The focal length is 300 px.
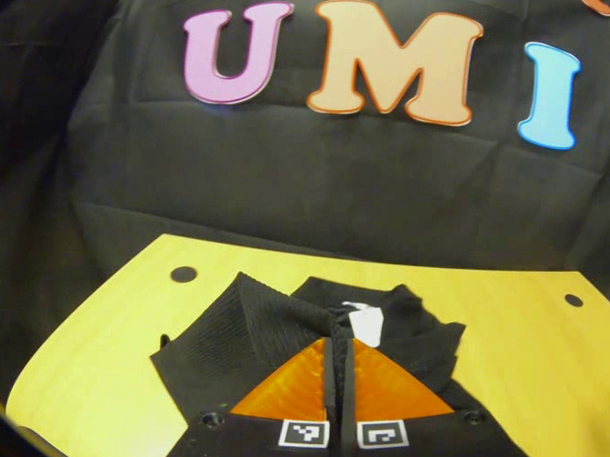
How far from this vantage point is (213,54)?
1.740 ft

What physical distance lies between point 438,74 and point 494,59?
0.149m

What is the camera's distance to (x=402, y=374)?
0.098 metres

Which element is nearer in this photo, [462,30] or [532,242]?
[462,30]

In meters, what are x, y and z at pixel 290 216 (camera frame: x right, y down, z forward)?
(-0.033, -0.030, 0.648)

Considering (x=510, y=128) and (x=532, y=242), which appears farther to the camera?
(x=532, y=242)

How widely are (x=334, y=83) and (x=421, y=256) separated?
0.478m

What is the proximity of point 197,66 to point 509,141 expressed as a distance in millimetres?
737

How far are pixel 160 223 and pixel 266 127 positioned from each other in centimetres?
40.4

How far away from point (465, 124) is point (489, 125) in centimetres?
5.8

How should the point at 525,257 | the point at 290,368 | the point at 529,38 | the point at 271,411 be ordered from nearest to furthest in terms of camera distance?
the point at 271,411 < the point at 290,368 < the point at 529,38 < the point at 525,257

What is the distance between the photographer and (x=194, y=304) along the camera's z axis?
1.312ft

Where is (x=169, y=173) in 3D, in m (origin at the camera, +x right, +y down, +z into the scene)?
(-0.342, -0.148, 0.652)

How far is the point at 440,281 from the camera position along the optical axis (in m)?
0.490

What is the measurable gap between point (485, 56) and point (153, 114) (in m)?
0.793

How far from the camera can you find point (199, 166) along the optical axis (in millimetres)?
634

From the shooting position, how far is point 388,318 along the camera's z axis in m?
0.373

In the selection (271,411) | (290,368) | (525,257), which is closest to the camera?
(271,411)

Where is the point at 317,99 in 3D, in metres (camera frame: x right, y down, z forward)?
(0.019, -0.295, 0.527)

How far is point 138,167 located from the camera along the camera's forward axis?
0.659m

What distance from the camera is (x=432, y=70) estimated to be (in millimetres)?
454

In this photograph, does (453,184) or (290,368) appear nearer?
(290,368)

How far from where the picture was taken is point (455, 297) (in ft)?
1.437
